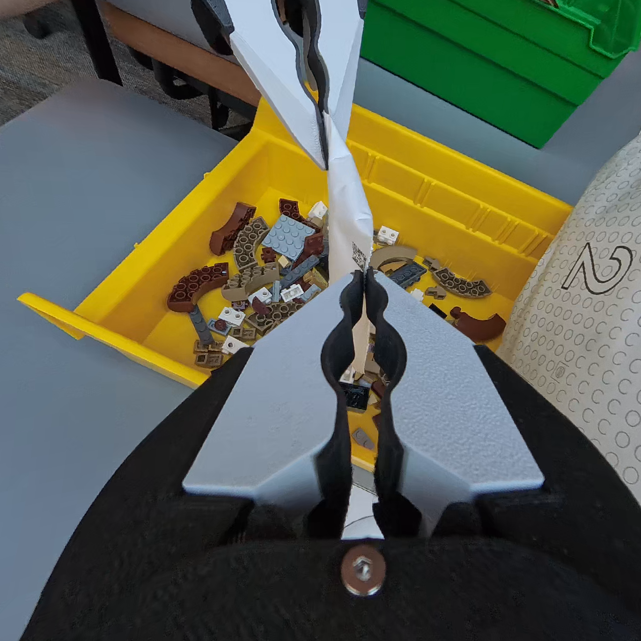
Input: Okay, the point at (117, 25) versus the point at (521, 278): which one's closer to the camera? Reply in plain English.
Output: Looks like the point at (521, 278).
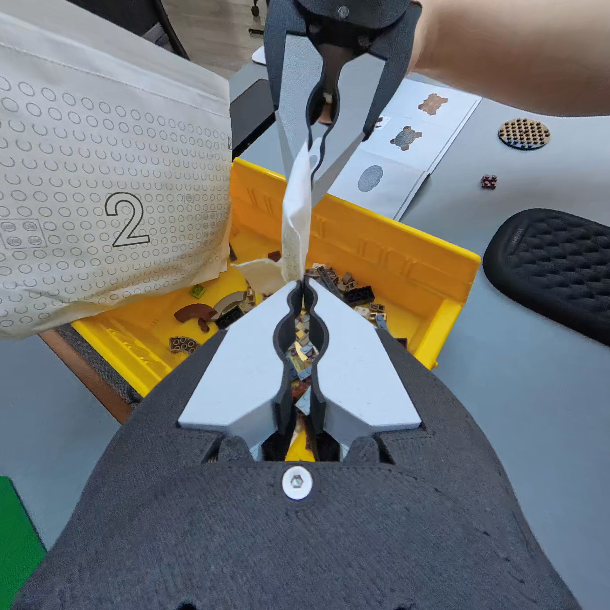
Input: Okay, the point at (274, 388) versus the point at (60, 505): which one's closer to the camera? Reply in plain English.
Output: Looks like the point at (274, 388).
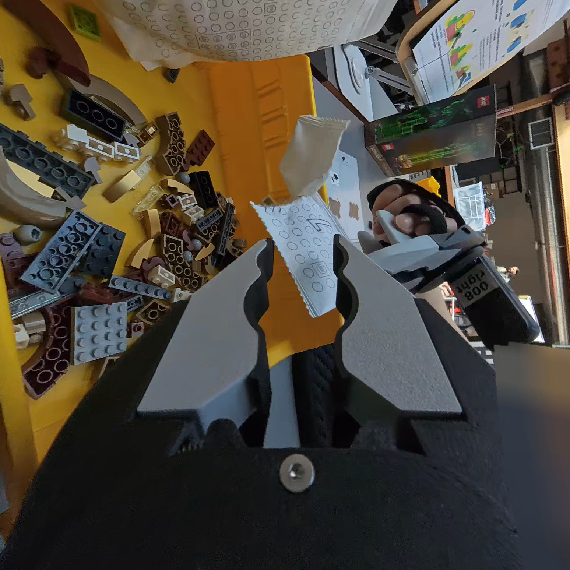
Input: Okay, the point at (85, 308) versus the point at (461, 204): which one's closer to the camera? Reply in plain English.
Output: Looks like the point at (85, 308).
